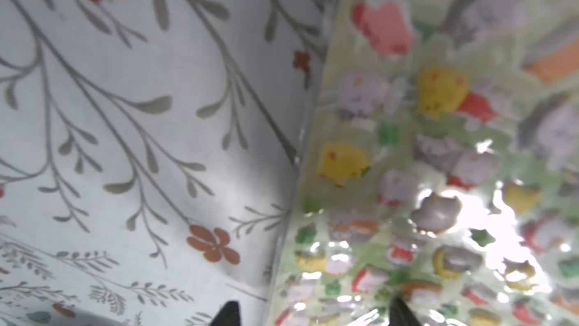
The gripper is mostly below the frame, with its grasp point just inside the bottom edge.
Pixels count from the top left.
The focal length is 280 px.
Prompt: Calculate the gripper-frame translation, excluding approach, that aligns the gripper with the green-yellow sheet located at [473, 124].
Response: right 3.2 centimeters; up 6.9 centimeters

